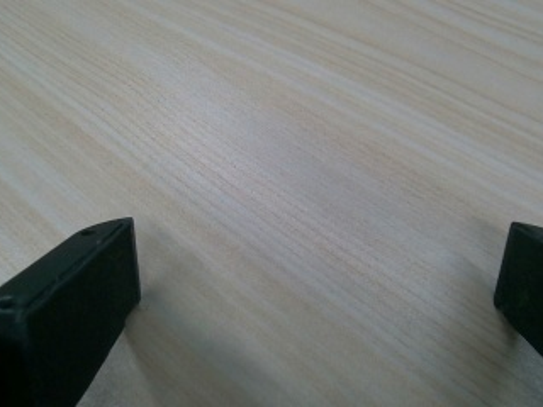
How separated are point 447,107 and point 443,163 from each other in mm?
24

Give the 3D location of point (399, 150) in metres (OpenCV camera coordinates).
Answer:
(0.043, -0.018, 0.124)

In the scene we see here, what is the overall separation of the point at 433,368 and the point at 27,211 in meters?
0.130

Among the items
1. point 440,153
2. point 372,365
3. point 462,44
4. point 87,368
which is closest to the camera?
point 87,368

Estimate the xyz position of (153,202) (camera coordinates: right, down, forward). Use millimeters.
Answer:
(-38, 0, 119)

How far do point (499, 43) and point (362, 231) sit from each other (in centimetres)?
10.0

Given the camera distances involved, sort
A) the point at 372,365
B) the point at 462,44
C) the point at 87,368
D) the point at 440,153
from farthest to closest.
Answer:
1. the point at 462,44
2. the point at 440,153
3. the point at 372,365
4. the point at 87,368

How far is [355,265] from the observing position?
10.8 cm

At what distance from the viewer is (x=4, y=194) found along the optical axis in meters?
0.122

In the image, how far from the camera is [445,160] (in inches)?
4.79

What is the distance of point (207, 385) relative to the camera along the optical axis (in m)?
0.096

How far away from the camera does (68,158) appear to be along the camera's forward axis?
0.416ft

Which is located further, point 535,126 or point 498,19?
point 498,19

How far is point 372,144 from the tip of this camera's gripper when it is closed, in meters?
0.039

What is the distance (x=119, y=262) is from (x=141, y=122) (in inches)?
2.80

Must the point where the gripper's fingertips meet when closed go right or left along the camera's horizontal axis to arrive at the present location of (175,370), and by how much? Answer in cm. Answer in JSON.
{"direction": "left", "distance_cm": 3.7}

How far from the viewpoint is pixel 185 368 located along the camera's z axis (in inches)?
3.84

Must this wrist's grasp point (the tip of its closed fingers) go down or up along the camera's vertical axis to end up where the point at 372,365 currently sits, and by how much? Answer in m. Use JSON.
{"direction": "down", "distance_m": 0.034}

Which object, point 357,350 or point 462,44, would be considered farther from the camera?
point 462,44

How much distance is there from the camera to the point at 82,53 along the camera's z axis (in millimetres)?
148

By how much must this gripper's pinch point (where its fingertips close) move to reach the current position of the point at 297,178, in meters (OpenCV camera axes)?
(-0.003, -0.017, 0.008)

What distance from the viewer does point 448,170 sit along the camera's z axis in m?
0.120

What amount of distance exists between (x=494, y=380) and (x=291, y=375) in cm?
5.3

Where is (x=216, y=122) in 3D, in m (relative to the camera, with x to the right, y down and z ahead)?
(-0.019, -0.029, 0.131)

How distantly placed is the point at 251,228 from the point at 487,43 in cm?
12.0

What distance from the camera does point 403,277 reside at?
0.106m
